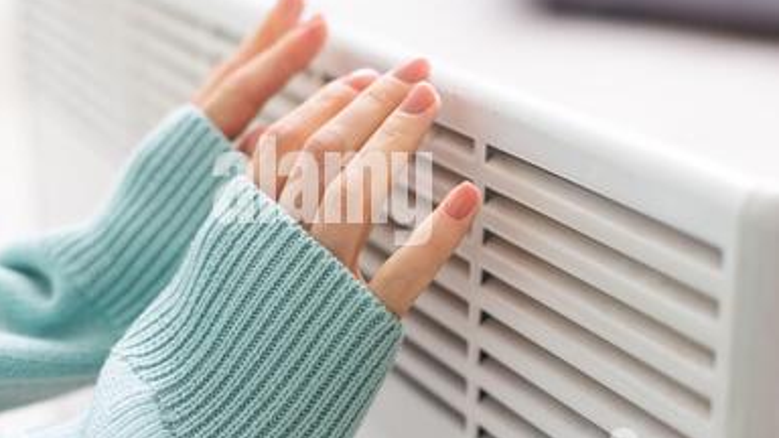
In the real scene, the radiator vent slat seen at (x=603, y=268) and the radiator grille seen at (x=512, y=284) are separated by 0.067 metres, point to point.
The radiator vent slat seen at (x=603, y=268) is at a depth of 0.819 metres.
